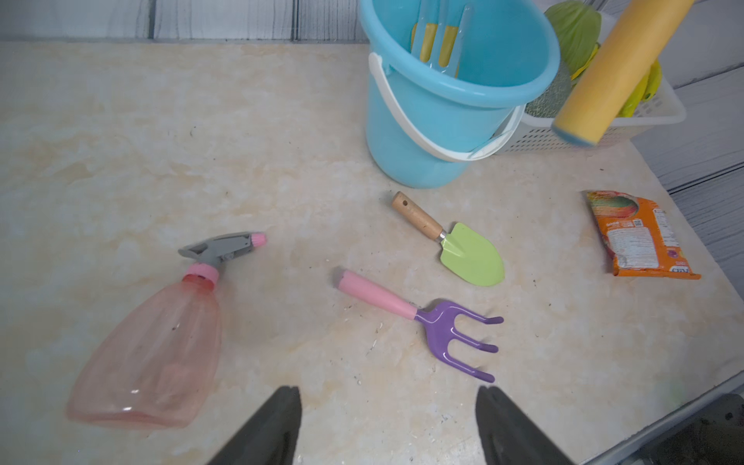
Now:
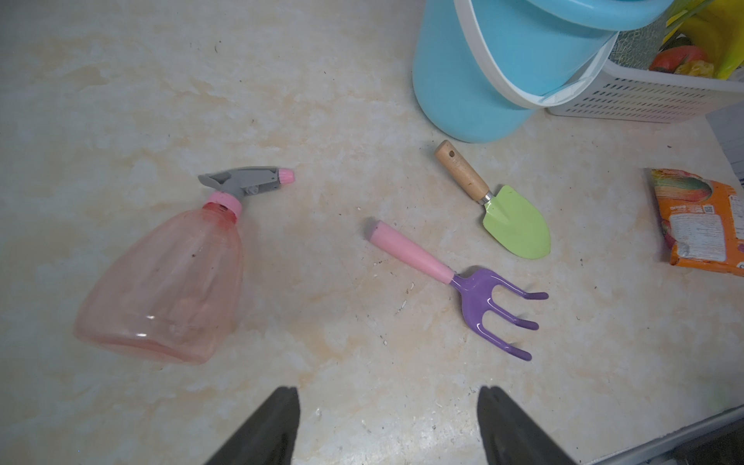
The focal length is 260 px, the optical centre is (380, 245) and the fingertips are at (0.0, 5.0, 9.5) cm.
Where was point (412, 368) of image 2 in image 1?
[386, 404]
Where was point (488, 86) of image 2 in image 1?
[423, 150]
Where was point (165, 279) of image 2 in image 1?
[147, 354]
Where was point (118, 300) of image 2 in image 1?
[105, 379]
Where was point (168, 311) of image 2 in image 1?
[152, 383]
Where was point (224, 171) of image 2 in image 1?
[201, 241]
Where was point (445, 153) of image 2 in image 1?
[399, 203]
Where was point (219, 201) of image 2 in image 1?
[197, 272]
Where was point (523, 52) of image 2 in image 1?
[445, 125]
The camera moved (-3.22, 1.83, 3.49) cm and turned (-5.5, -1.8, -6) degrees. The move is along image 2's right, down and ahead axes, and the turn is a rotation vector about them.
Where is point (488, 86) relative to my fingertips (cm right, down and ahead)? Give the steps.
Match in image 1: (423, 150)
Lens distortion: small
Corrected for the turn = (423, 150) rotated by (5.5, 1.8, 6) degrees = (445, 126)
Parallax in x = 445 - 488 = -43 px
Pixels from centre = 445 - 380 = 65 px
Depth = (focal length × move right - pixels from centre × move ahead) / parallax = (260 × (-3.22) - 65 × 3.49) / (-43) = (-837.2 - 226.85) / (-43) = -1064.05 / (-43) = 24.7 cm
Right of the camera ≈ 10.2 cm
Down from the camera ≈ -14.2 cm
Offset = (right, down, depth) - fingertips = (10.2, -14.2, 24.7) - (0.0, 5.0, 9.5) = (10.2, -19.2, 15.2) cm
Between the fingers? no
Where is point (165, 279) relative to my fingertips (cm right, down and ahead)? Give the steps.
Match in image 1: (147, 354)
Lens distortion: small, but non-square pixels can throw off triangulation
Depth by eye ≈ 18.0 cm
Right of the camera ≈ -15.0 cm
Down from the camera ≈ 2.2 cm
Offset = (right, down, depth) - fingertips = (-15.0, 2.2, 18.0) - (0.0, 5.0, 9.5) = (-15.0, -2.8, 8.5) cm
Between the fingers? no
